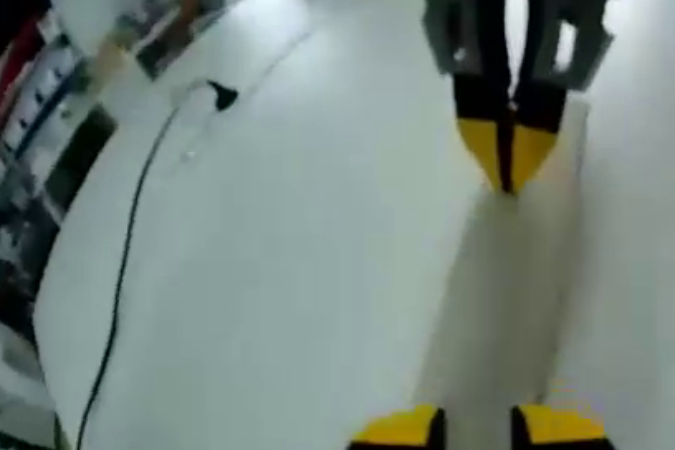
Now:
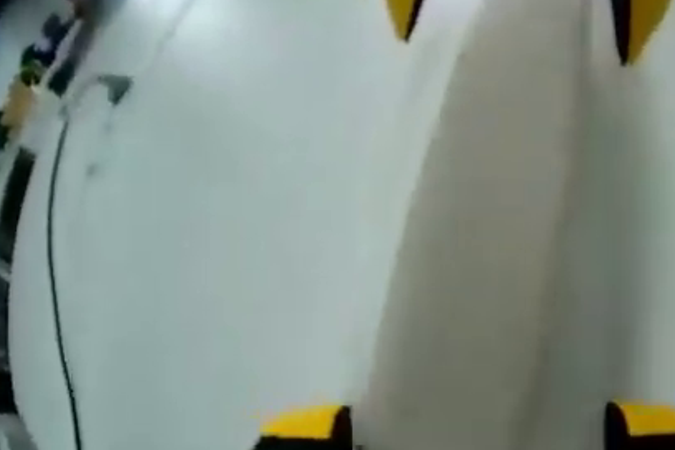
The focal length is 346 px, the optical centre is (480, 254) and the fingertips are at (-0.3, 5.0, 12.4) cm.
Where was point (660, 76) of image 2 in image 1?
[658, 174]
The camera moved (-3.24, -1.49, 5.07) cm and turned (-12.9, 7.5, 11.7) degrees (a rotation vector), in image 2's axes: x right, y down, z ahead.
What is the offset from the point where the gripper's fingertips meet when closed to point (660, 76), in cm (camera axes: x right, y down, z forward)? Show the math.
Same point in image 1: (658, 174)
Lens distortion: too large to triangulate
Depth by eye ≈ 15.7 cm
Right of the camera ≈ 10.2 cm
Down from the camera ≈ -10.0 cm
From the fingertips = (right, down, depth) − fingertips = (10.2, -10.0, 15.7) − (-0.3, 5.0, 12.4) = (10.5, -15.0, 3.3) cm
Would the fingertips close on that exact spot? no
